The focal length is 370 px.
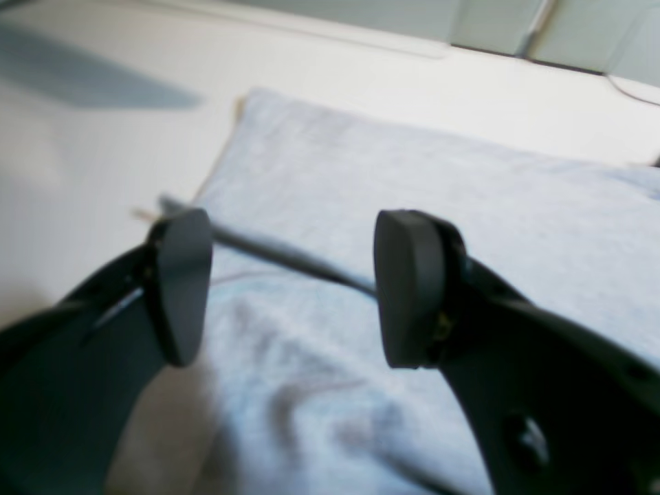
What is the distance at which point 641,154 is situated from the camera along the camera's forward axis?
40.5 centimetres

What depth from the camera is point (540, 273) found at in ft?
0.830

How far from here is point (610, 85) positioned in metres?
0.546

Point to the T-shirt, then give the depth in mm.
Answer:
(404, 185), 285 mm

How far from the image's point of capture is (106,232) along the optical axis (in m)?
0.203

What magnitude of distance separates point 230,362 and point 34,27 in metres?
0.414

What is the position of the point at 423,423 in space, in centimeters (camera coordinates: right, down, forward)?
(4.2, 8.0, 17.3)

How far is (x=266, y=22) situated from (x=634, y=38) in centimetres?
48.2

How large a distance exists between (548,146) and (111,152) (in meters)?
0.385

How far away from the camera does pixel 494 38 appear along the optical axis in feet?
1.782

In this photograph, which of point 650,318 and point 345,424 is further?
point 650,318

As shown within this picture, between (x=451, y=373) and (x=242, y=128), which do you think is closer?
(x=451, y=373)

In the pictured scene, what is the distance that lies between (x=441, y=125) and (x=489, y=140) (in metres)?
0.045

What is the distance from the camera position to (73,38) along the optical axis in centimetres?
34.9

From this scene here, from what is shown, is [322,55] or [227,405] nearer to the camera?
[227,405]

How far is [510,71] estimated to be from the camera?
0.512 meters

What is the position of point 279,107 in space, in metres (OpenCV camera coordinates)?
(-0.044, -0.121, 0.321)

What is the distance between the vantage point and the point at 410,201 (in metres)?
0.274
